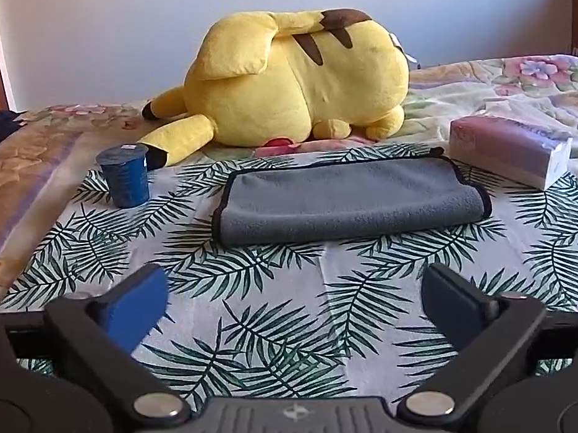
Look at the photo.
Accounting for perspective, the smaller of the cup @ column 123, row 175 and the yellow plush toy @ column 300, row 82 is the cup.
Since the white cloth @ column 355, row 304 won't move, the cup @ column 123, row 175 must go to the right in the image to meet it.
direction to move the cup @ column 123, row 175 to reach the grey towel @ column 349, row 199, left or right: right
